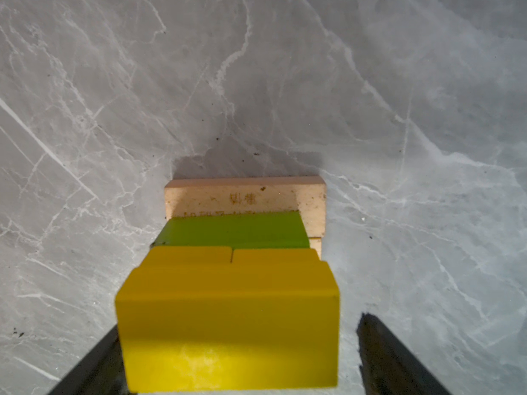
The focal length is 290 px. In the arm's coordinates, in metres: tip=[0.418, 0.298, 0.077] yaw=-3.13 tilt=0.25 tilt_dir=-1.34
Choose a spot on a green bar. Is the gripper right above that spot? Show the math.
Green bar: pixel (273, 229)
Spot straight below the gripper: (246, 331)
Error right in the image ≈ 0.010 m
Error up in the image ≈ 0.021 m
Image right, in the arm's axes = (cos(yaw), sin(yaw)) = (cos(-3.13), sin(-3.13)) = (-1.000, -0.012)
Image up, in the arm's axes = (-sin(yaw), cos(yaw)) = (0.012, -1.000)
Move = error right · image right + error up · image up = 0.010 · (-1.000, -0.012) + 0.021 · (0.012, -1.000) = (-0.010, -0.021) m
Target = tip + move = (0.418, 0.298) + (-0.010, -0.021) = (0.408, 0.277) m
Distance to move = √((-0.010)² + (-0.021)²) = 0.023 m
Lined up (within 0.02 m)? 0.023 ≥ 0.02, so no
